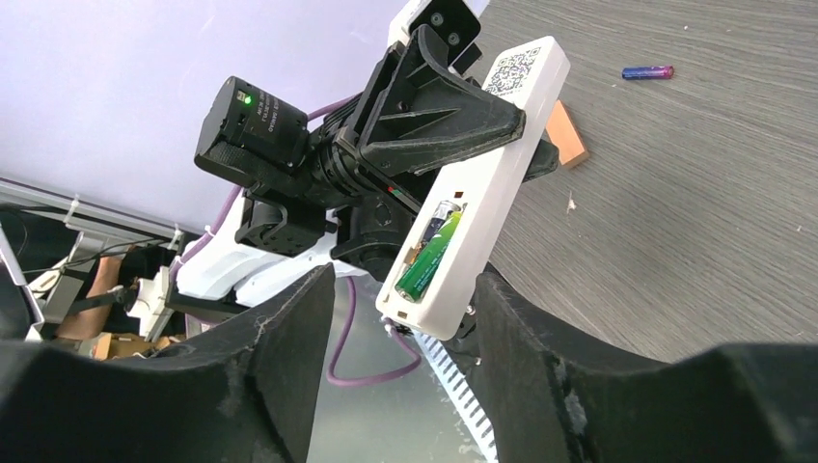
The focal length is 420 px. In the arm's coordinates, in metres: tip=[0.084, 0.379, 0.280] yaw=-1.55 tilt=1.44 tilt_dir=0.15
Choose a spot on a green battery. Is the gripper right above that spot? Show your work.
Green battery: at (413, 284)
Going straight down, the gripper lands at: (436, 292)
Offset right in the picture ~ -0.011 m
Offset up in the picture ~ 0.006 m
Picture right, in the arm's axes = (cos(yaw), sin(yaw)) = (cos(-1.55), sin(-1.55)) = (0.021, -1.000)
Picture up, in the arm's axes = (-sin(yaw), cos(yaw)) = (1.000, 0.021)
Move = offset right * picture right + offset up * picture up = -0.011 * (0.021, -1.000) + 0.006 * (1.000, 0.021) = (0.006, 0.011) m
Target = tip + move = (0.084, 0.379) + (0.006, 0.011) = (0.090, 0.390) m
Length of the move = sqrt(0.006**2 + 0.011**2) = 0.013 m
Lined up (within 0.02 m)? 0.013 < 0.02, so yes
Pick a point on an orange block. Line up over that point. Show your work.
Orange block: at (560, 129)
Going straight down, the gripper lands at: (436, 292)
Offset right in the picture ~ -0.022 m (as if seen from straight overhead; perspective puts the point's pixel right of the landing spot)
Offset up in the picture ~ 0.240 m
Picture right, in the arm's axes = (cos(yaw), sin(yaw)) = (cos(-1.55), sin(-1.55)) = (0.021, -1.000)
Picture up, in the arm's axes = (-sin(yaw), cos(yaw)) = (1.000, 0.021)
Move = offset right * picture right + offset up * picture up = -0.022 * (0.021, -1.000) + 0.240 * (1.000, 0.021) = (0.240, 0.027) m
Target = tip + move = (0.084, 0.379) + (0.240, 0.027) = (0.324, 0.406) m
Length of the move = sqrt(0.240**2 + 0.027**2) = 0.242 m
Already lined up (within 0.02 m)? 0.242 >= 0.02, so no
